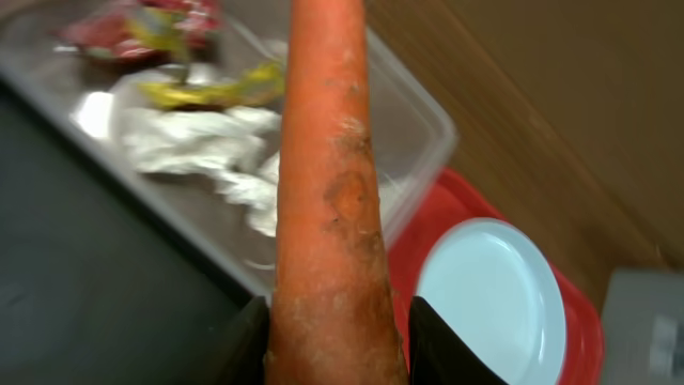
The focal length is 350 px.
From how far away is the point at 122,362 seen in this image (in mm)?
229

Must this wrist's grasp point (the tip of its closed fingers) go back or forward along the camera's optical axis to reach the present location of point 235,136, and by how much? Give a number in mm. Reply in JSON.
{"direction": "forward", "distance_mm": 145}

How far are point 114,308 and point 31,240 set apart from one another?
6.9 cm

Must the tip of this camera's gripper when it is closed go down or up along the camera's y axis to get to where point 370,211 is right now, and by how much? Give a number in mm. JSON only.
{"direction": "up", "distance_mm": 29}

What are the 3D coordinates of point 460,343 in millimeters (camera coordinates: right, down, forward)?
(23, 30, 68)

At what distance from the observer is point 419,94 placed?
260 mm

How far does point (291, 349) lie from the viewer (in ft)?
0.249

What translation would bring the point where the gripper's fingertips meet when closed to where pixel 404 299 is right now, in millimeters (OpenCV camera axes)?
(58, 64, 222)

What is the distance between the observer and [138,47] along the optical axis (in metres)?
0.261

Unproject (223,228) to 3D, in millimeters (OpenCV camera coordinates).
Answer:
(-94, 27, 274)

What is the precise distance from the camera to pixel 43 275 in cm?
22.4

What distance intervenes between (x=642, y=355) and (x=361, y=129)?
17.63 inches

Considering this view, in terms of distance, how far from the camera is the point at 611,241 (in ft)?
1.505

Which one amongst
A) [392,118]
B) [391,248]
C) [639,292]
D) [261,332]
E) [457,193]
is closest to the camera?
[261,332]

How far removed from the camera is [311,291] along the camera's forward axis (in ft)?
0.259

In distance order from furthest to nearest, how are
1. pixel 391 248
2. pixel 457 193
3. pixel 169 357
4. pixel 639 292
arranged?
pixel 639 292 → pixel 457 193 → pixel 391 248 → pixel 169 357

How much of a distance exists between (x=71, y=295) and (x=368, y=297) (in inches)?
9.48

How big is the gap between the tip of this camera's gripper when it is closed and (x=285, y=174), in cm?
4.2

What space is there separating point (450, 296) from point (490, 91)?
0.265 meters

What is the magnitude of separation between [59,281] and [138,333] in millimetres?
61

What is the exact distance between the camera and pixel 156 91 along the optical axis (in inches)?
9.44

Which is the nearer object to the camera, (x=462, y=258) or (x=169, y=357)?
(x=169, y=357)

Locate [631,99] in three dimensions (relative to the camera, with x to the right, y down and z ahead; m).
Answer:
(0.331, -0.107, 0.393)

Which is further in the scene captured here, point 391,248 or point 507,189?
point 507,189

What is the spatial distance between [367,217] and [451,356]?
37 millimetres

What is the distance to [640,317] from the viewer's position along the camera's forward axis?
38.7 cm

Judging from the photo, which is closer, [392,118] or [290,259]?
[290,259]
